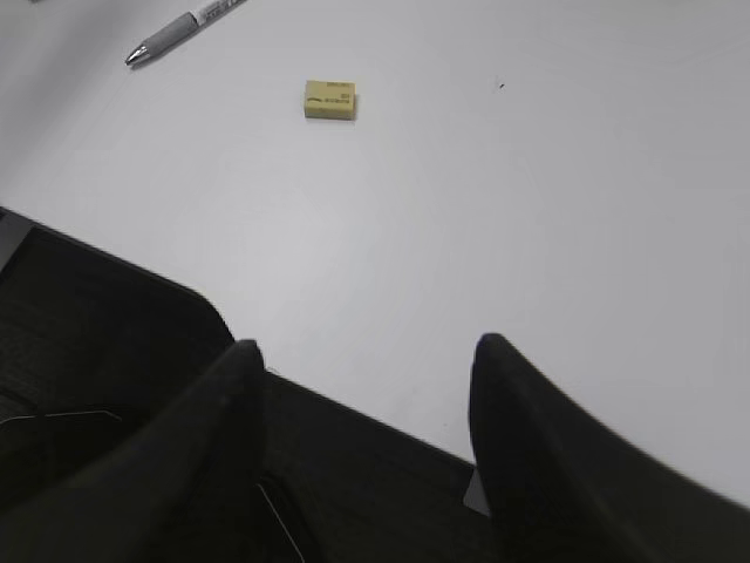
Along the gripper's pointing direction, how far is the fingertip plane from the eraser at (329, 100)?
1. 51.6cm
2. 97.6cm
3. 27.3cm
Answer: 3
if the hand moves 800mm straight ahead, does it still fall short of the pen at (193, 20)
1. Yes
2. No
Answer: 2
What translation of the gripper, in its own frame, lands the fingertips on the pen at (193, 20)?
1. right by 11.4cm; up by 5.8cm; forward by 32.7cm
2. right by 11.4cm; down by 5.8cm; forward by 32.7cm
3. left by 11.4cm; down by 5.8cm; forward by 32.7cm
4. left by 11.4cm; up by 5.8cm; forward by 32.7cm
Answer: 4
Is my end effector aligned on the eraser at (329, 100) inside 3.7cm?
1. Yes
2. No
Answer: 1
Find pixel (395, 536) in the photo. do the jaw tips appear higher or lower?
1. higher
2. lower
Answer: 1
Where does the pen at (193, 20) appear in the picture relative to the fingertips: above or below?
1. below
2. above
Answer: 2
